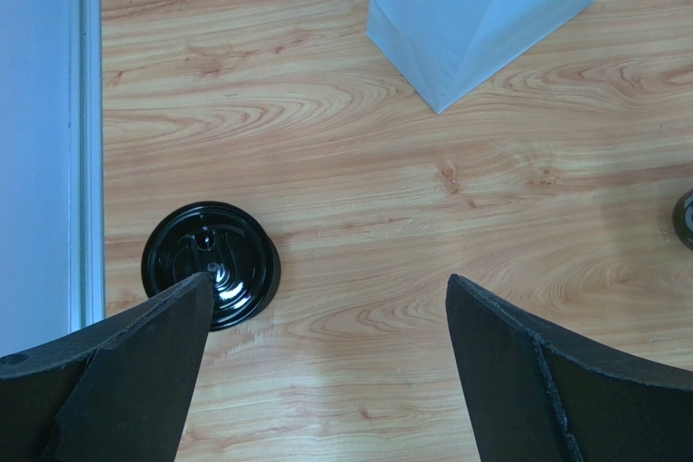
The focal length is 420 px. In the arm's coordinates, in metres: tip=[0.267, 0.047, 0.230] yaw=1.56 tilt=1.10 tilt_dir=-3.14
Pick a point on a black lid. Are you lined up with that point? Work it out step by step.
Black lid: pixel (209, 238)
Spot straight below the gripper: (337, 313)
Offset right in the picture ~ -0.092 m
Offset up in the picture ~ 0.050 m
Picture right, in the arm's axes = (cos(yaw), sin(yaw)) = (cos(1.56), sin(1.56)) = (0.011, 1.000)
Picture up, in the arm's axes = (-sin(yaw), cos(yaw)) = (-1.000, 0.011)
Move = offset right * picture right + offset up * picture up = -0.092 * (0.011, 1.000) + 0.050 * (-1.000, 0.011) = (-0.051, -0.091) m
Target = tip + move = (0.267, 0.047) + (-0.051, -0.091) = (0.216, -0.044) m
Length of the move = sqrt((-0.051)**2 + (-0.091)**2) = 0.104 m
Lined up (within 0.02 m)? 0.104 >= 0.02, so no
